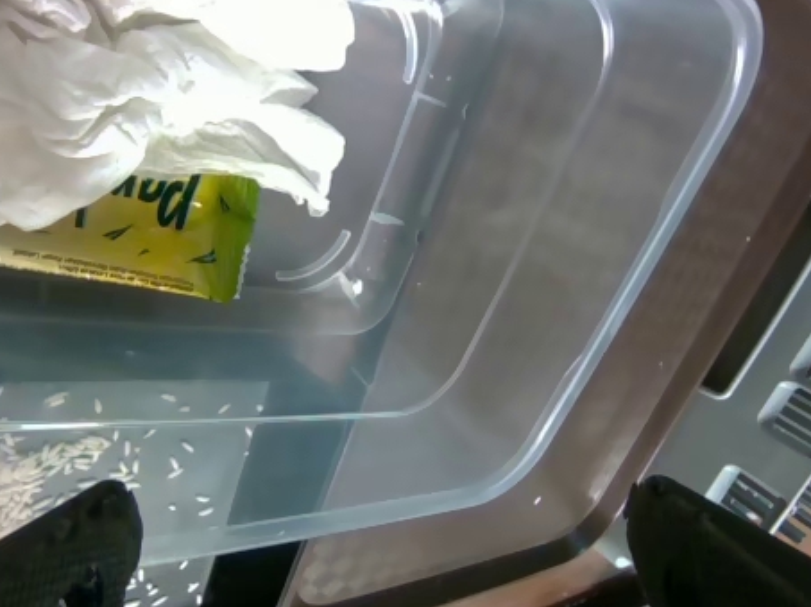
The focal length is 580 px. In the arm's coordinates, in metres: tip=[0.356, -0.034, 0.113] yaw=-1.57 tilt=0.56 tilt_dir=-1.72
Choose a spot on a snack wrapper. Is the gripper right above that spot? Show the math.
Snack wrapper: pixel (162, 237)
Spot straight below the gripper: (212, 287)
Error right in the image: about -0.010 m
Error up in the image: about 0.014 m
Image right, in the arm's axes = (cos(yaw), sin(yaw)) = (cos(-1.57), sin(-1.57)) = (0.001, -1.000)
Image up, in the arm's axes = (-sin(yaw), cos(yaw)) = (1.000, 0.001)
Move = error right * image right + error up * image up = -0.010 * (0.001, -1.000) + 0.014 * (1.000, 0.001) = (0.014, 0.010) m
Goal = tip + move = (0.356, -0.034) + (0.014, 0.010) = (0.370, -0.024) m
Length of the move = sqrt(0.014^2 + 0.010^2) = 0.017 m
Lined up (within 0.02 m)? 0.017 < 0.02, so yes
